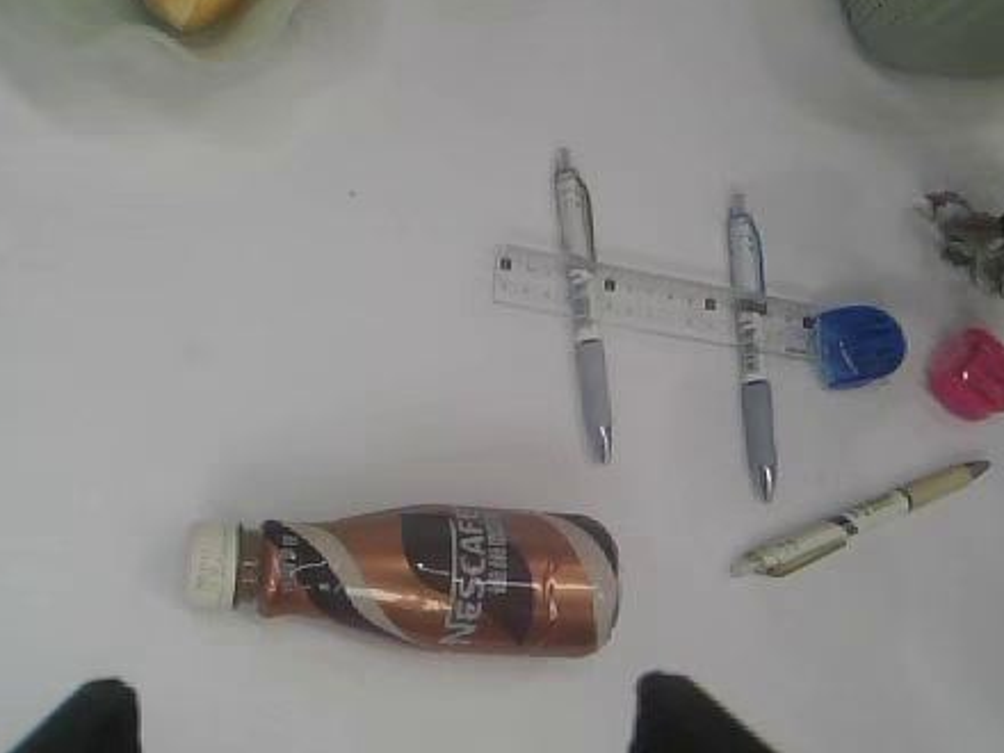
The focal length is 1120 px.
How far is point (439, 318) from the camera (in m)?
0.494
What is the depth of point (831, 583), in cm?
50.9
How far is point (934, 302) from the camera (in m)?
0.555
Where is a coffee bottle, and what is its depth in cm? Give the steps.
Location: (436, 580)
Edges: (189, 565), (619, 588)
Size in the image = √((619 − 189)² + (588 − 565)²) = 431 px
True size ≈ 16.2 cm
Distance from the camera = focal length × true size / size in the image = 1120 × 16.2 / 431 = 42.1 cm
